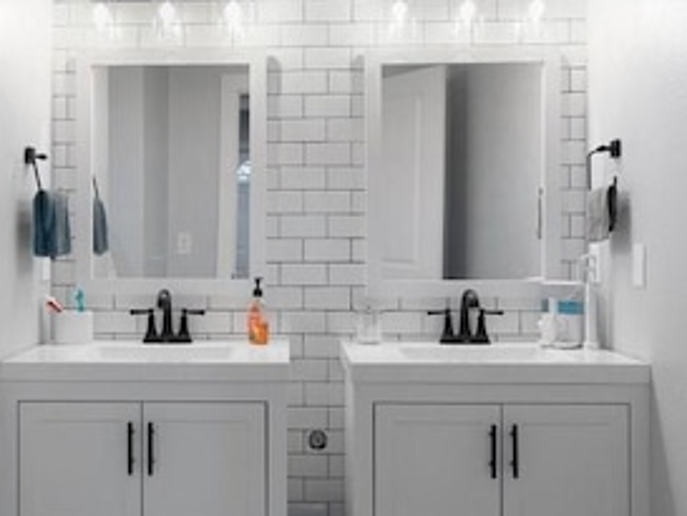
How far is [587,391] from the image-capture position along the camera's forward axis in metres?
2.73

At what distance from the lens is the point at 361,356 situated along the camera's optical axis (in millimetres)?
2882

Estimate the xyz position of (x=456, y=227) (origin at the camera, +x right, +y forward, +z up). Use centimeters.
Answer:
(39, 331, 11)

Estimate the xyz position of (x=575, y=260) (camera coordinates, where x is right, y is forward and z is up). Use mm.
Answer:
(796, 3341, -6)

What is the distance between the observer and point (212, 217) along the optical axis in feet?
10.7

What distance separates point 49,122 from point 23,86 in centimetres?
33

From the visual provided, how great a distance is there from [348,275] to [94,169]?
98cm

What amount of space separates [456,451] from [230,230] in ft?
3.70

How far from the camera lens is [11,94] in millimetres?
2750

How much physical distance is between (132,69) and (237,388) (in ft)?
4.21

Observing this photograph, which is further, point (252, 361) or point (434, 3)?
point (434, 3)

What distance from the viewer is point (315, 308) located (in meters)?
3.31

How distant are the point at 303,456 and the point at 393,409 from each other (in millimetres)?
708

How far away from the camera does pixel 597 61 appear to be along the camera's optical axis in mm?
3226

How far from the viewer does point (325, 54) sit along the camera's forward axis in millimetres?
3292

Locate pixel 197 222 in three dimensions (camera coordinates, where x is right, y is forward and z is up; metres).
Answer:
(-0.52, 3.27, 0.13)

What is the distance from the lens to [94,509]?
2.64m

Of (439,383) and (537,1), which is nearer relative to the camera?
(439,383)

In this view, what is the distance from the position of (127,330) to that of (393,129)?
1.18 meters

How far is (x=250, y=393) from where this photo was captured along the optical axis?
8.78 ft

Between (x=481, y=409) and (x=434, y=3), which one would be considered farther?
(x=434, y=3)
